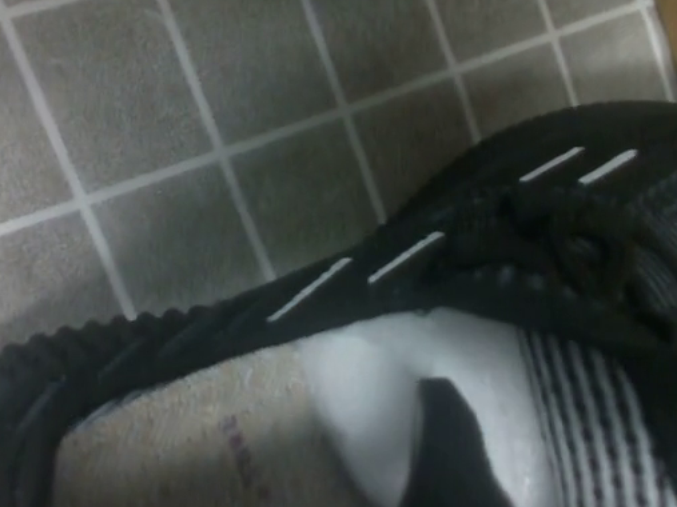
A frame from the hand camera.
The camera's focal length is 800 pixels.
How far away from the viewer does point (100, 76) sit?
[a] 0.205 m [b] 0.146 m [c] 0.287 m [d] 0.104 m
[a] 0.205 m
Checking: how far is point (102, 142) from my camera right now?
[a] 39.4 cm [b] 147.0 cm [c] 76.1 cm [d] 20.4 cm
[d] 20.4 cm
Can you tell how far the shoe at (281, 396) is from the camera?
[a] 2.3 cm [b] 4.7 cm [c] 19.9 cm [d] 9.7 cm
[c] 19.9 cm
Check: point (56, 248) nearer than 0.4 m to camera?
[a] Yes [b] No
[a] Yes
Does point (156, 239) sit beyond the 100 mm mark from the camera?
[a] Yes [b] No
[a] Yes
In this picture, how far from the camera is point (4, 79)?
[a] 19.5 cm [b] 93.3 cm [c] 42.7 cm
[a] 19.5 cm
